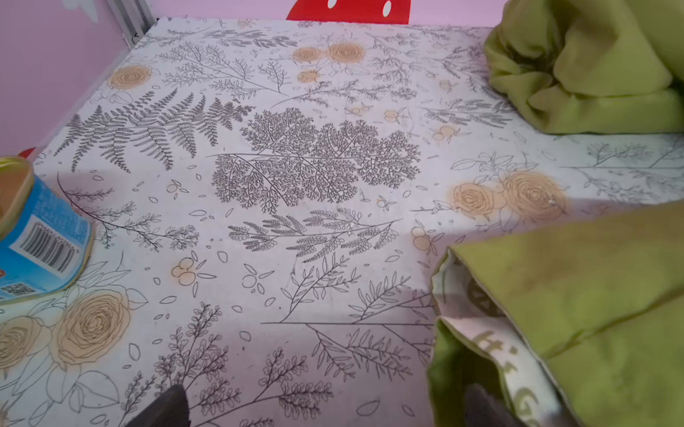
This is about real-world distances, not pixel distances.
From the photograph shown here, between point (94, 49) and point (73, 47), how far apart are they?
0.094 feet

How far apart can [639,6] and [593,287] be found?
187 mm

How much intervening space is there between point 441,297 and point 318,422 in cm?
8.3

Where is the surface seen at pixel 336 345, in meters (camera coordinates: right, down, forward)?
(-0.003, 0.062, 0.136)

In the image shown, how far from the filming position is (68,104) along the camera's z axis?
0.247 m

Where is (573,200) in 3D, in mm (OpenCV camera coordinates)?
(150, -7, 193)

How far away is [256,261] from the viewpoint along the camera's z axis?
16.2 cm

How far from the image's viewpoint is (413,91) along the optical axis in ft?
0.868

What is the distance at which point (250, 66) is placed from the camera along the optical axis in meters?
0.286

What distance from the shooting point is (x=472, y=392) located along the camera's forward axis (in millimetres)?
95

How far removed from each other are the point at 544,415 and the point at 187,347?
150mm

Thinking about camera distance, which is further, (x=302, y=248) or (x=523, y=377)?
(x=302, y=248)

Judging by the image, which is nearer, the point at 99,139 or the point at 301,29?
the point at 99,139

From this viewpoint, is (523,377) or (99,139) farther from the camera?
(99,139)

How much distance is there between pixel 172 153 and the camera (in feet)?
0.697

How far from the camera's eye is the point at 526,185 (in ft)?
0.655

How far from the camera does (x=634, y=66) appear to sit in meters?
0.188

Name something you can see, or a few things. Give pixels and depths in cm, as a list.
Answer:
- gold pull-tab lid (1, 236): 12.1 cm
